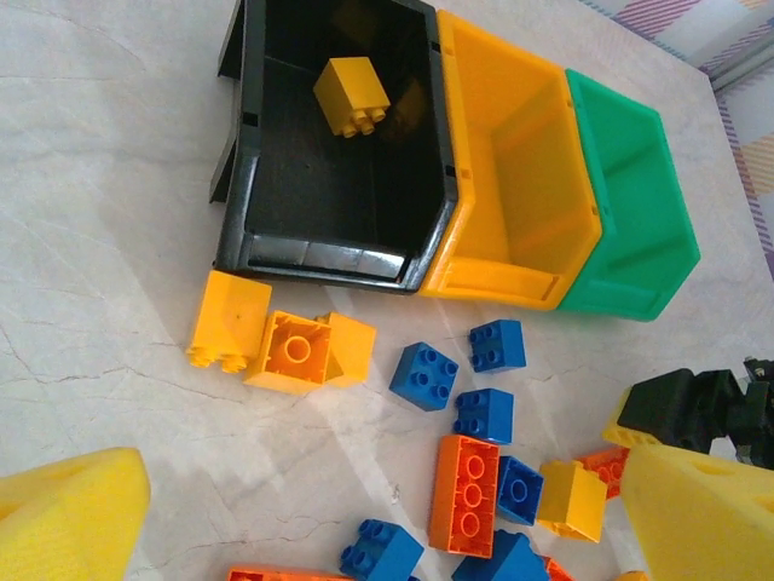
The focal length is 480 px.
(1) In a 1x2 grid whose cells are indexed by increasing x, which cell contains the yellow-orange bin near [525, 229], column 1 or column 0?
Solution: Column 1
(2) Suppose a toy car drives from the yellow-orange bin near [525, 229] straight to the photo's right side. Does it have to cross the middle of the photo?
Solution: No
